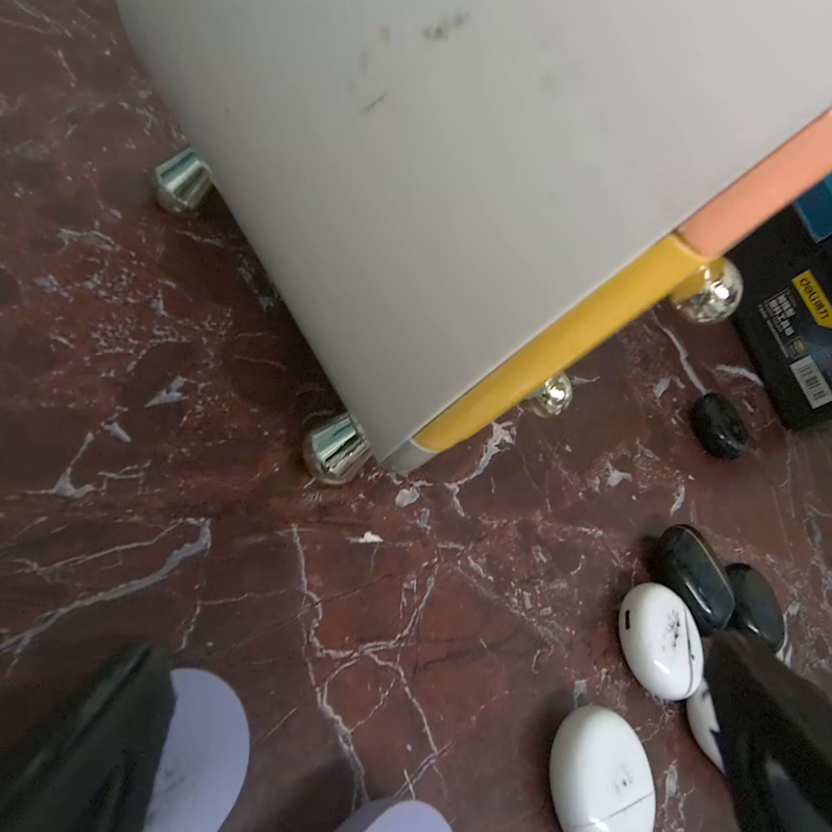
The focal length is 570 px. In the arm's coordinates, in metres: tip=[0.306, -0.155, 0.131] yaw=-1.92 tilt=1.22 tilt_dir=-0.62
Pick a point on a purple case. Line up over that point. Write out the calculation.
Purple case: at (208, 744)
Going straight down, the gripper lands at: (236, 714)
Gap right in the picture ~ -0.007 m
Gap up in the picture ~ -0.008 m
Picture right, in the arm's axes = (cos(yaw), sin(yaw)) = (cos(-1.92), sin(-1.92)) = (-0.342, -0.940)
Picture up, in the arm's axes = (-sin(yaw), cos(yaw)) = (0.940, -0.342)
Move = gap right * picture right + gap up * picture up = -0.007 * (-0.342, -0.940) + (-0.008) * (0.940, -0.342) = (-0.005, 0.009) m
Goal = tip + move = (0.306, -0.155) + (-0.005, 0.009) = (0.301, -0.146) m
Length of the move = sqrt((-0.005)**2 + 0.009**2) = 0.010 m
Lined up before the move (within 0.02 m)? 0.010 < 0.02, so yes
